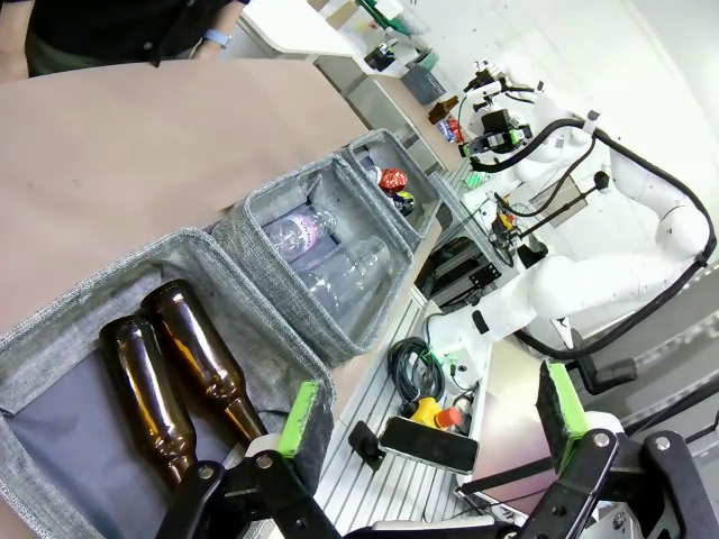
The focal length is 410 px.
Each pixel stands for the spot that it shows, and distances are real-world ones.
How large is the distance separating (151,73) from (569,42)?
320.1 centimetres

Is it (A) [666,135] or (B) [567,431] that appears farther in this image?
(A) [666,135]

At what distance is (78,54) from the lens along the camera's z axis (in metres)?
0.475

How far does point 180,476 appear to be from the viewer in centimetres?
27.7

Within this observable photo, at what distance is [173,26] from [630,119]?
334.1 cm

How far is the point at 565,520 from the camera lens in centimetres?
6.5

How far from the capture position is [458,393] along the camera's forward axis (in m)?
0.951

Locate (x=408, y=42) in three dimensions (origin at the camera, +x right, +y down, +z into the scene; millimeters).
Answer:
(291, -1428, 2194)

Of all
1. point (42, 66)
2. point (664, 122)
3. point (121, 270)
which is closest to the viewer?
point (121, 270)

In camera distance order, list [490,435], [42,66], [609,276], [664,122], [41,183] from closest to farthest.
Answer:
[41,183] < [42,66] < [609,276] < [490,435] < [664,122]

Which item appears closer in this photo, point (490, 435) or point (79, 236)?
point (79, 236)

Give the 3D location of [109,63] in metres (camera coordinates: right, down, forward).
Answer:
(-0.425, -0.359, 0.527)

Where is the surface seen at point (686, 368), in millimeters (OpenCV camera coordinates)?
(2586, 738, 2419)

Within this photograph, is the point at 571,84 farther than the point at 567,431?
Yes

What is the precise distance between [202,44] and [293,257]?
483 millimetres

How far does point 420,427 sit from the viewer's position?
659mm

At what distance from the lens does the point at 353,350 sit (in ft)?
1.425

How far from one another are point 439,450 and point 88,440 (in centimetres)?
52.4

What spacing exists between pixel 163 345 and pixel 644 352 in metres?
3.829

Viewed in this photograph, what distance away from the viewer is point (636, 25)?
222.6 cm

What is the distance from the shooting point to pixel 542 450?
0.927 m

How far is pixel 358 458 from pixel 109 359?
0.494 m

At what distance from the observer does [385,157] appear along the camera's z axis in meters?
0.952
